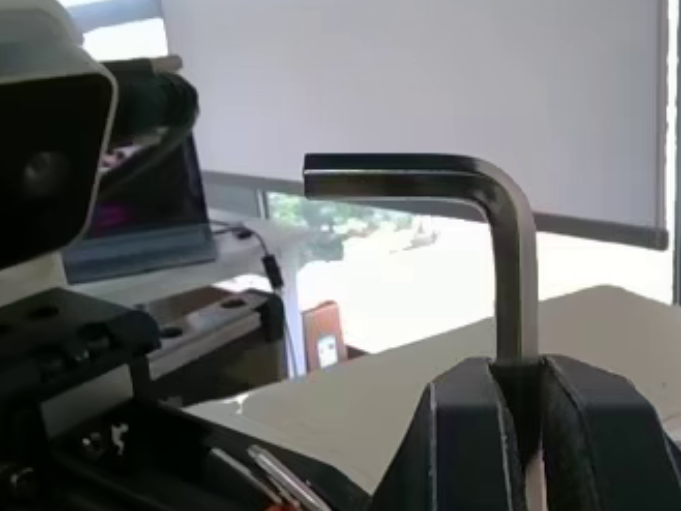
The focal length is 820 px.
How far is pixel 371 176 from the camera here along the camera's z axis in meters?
0.105

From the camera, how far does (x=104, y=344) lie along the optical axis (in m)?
0.155

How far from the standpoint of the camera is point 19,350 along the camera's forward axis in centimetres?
14.7

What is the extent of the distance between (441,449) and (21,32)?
10.6 centimetres

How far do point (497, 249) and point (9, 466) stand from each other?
91mm

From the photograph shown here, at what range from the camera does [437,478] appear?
0.068 meters

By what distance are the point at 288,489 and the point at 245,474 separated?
1.1 centimetres

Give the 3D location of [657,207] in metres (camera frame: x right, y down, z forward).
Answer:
(0.371, -0.056, 0.955)

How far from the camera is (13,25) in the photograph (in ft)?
0.465

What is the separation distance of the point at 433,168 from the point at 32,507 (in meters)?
0.089

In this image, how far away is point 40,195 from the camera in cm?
14.8

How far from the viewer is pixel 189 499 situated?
0.436 ft

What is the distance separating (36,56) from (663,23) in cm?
91.1

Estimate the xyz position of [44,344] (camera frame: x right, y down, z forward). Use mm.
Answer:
(-52, 16, 149)

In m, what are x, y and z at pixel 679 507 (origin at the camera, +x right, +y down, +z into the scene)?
(0.028, 0.021, 0.064)

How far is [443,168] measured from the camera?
103 mm

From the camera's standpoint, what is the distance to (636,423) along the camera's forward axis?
73 millimetres
